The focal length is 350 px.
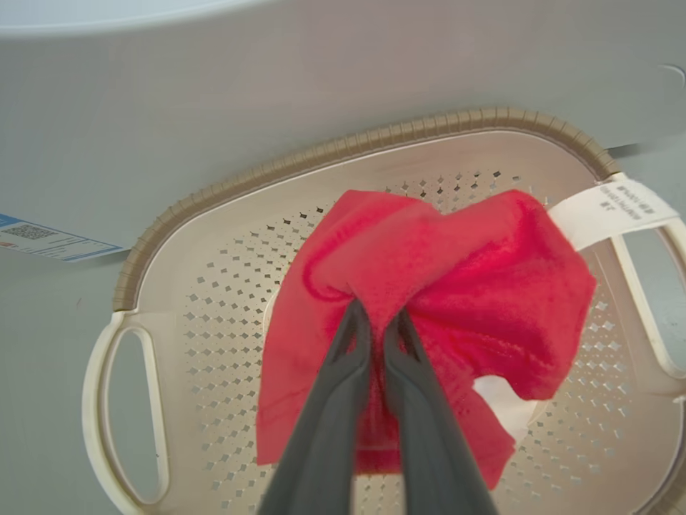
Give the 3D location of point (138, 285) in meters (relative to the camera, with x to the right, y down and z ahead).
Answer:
(-0.113, 0.016, 0.207)

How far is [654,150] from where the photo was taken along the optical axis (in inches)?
12.91

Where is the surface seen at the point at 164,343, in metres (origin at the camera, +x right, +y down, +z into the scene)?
(-0.104, 0.051, 0.216)

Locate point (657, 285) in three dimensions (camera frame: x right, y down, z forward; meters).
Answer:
(0.304, 0.027, 0.300)

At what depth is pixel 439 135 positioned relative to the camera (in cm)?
19.0

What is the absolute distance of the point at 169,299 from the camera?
0.221m

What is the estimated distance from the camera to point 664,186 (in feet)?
1.052

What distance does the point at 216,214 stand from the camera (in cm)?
21.7

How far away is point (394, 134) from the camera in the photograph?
0.638 feet

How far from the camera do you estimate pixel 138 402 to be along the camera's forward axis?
284 mm

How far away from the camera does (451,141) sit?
0.191 meters

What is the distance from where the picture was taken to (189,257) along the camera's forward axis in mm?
224
